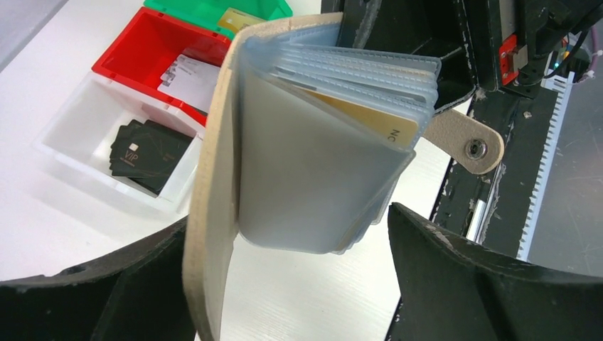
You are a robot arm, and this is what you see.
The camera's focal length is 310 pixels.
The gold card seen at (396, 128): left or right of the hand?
Hmm, right.

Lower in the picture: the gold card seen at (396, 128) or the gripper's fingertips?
The gripper's fingertips are lower in the picture.

